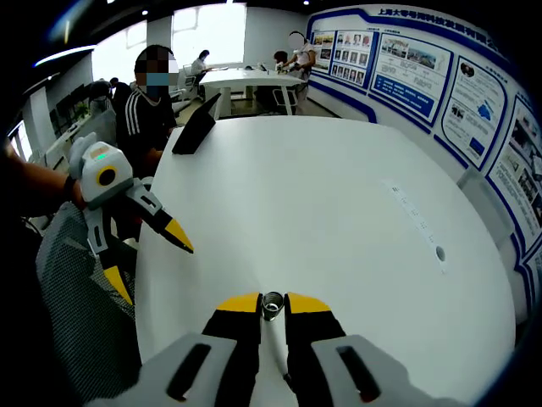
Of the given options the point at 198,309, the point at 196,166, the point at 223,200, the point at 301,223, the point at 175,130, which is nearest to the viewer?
the point at 198,309

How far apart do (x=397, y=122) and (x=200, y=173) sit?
8.057 feet

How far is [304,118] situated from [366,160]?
0.325 meters

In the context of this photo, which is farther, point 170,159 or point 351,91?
point 351,91

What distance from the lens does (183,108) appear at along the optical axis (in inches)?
67.95

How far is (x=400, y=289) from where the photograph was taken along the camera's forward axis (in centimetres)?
22.2

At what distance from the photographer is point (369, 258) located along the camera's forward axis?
0.864 ft

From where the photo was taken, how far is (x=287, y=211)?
1.042 ft

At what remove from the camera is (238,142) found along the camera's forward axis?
0.477m

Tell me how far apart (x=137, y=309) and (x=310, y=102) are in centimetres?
439.5

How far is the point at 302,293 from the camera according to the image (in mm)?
222

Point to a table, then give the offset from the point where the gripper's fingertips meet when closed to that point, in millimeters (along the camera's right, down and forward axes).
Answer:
(254,80), offset (-212, -1422, 1419)

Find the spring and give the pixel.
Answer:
[272,303]

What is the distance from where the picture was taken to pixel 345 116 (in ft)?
8.786

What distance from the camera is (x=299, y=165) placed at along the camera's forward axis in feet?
1.365

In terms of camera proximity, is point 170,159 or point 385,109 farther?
point 385,109

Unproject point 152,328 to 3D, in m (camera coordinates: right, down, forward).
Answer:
(-0.166, 0.163, 0.160)

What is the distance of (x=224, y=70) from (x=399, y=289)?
3.597 metres

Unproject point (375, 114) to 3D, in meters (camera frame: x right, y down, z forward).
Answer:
(1.474, -1.378, 2.029)
